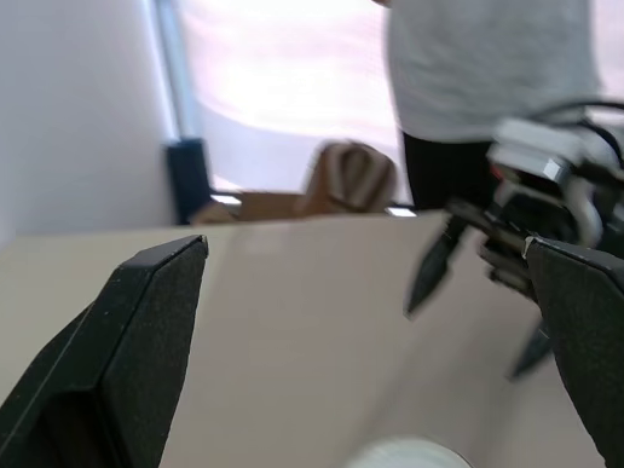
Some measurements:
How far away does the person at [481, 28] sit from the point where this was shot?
I'd estimate 0.872 m.
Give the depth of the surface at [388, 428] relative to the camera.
I'd say 0.387 m.
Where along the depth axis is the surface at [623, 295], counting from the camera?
Close to 0.071 m.
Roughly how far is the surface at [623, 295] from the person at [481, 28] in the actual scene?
Somewhere around 0.933 m.
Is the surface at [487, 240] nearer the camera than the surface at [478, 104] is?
yes
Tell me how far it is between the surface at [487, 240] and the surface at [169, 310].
It comes to 0.279 m.
